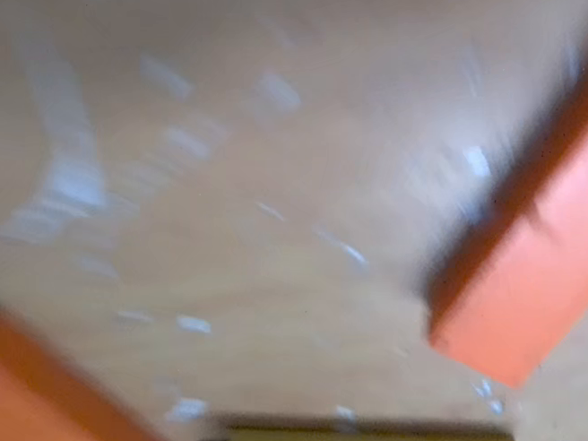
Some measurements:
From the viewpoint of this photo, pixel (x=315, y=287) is 165 mm away.
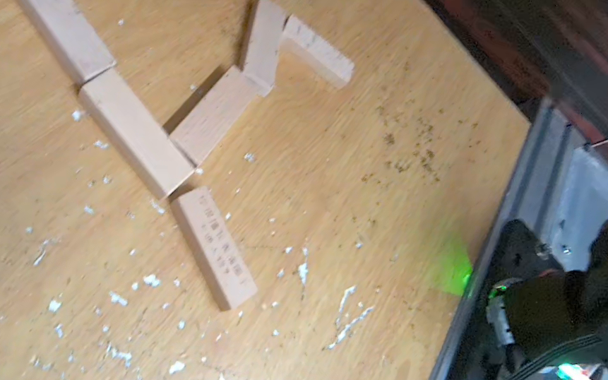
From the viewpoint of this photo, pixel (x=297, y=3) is 471 mm away.
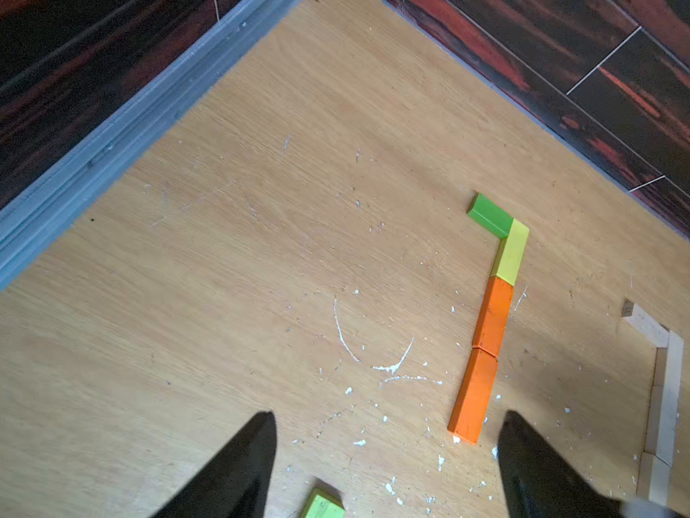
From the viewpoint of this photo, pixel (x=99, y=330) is 266 mm away.
